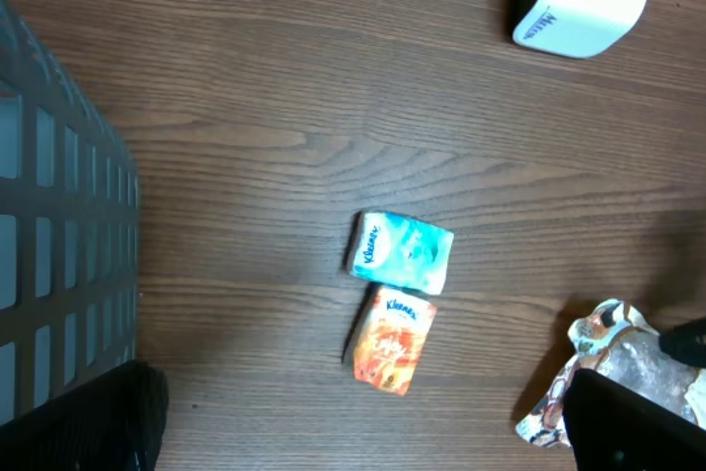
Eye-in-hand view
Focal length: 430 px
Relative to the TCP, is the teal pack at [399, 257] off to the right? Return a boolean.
True

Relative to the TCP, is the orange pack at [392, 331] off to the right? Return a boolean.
True

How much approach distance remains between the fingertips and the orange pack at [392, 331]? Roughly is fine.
Approximately 19 cm.

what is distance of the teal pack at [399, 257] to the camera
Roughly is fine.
Approximately 33 cm.

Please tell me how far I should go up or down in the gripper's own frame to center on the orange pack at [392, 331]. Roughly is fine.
Down by 14 cm.

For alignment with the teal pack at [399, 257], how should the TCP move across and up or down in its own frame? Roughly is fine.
Right by 3 cm / down by 9 cm.

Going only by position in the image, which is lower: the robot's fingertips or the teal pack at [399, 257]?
The robot's fingertips.

